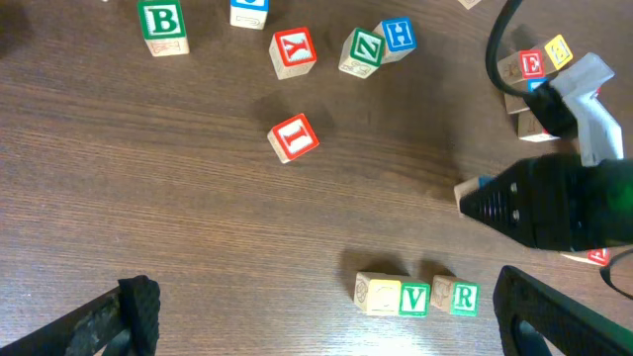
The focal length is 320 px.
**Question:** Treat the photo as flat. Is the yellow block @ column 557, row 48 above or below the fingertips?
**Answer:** above

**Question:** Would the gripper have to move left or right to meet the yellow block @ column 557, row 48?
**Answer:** right

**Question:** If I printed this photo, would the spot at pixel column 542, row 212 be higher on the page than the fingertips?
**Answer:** yes

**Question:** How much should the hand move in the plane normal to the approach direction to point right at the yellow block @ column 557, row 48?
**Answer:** 26.6cm right; 4.6cm up

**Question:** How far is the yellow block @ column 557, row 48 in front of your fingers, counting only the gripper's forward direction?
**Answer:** ~30.9cm

